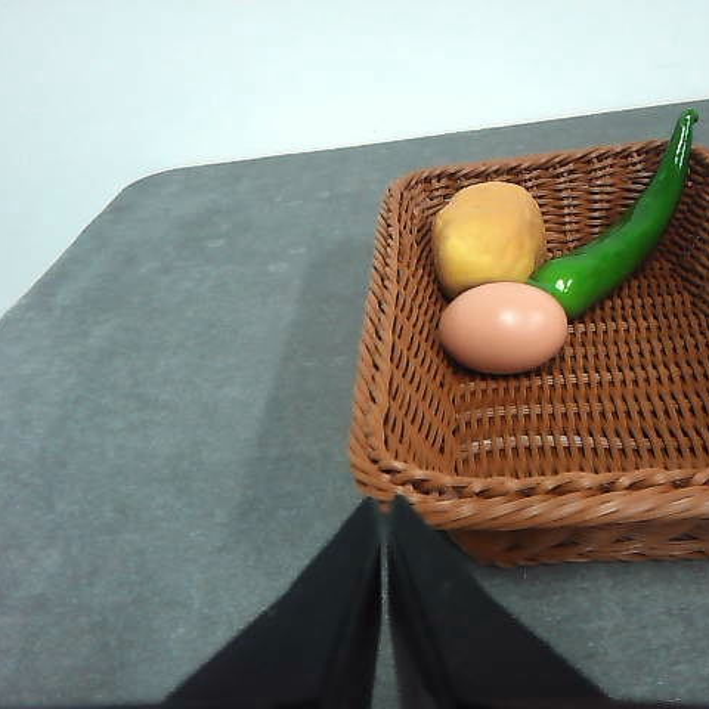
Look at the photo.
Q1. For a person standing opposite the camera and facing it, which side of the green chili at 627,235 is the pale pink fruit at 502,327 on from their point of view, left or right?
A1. Right.

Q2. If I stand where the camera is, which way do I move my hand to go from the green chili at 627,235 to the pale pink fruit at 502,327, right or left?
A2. Left.

